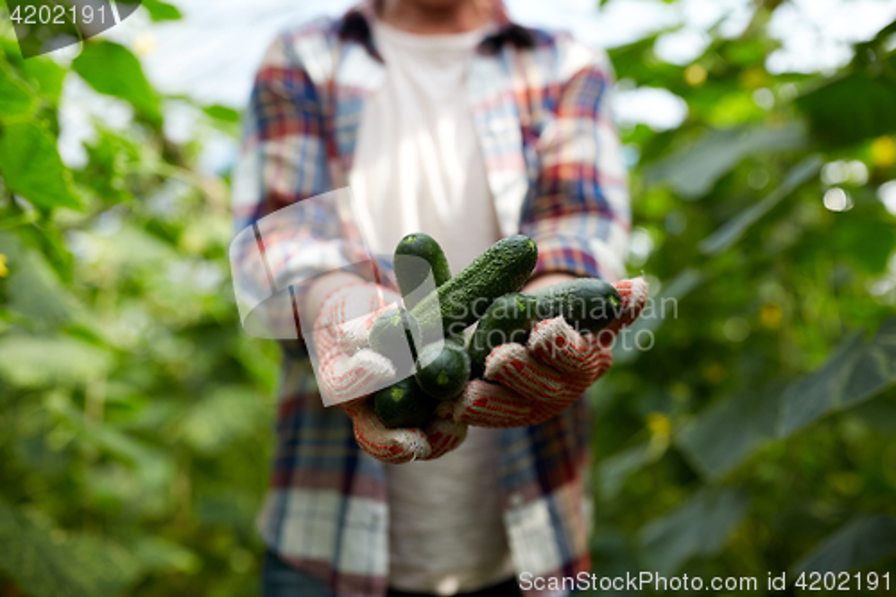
the cucumber at [477, 287] distance to camera: 655 mm
the white t-shirt at [463, 221] distance from viewpoint: 897 mm
less depth (point [717, 449] vs point [506, 158]): point [506, 158]
point [438, 104] depth (from camera): 937 mm
point [558, 203] distance from viewpoint: 923 mm
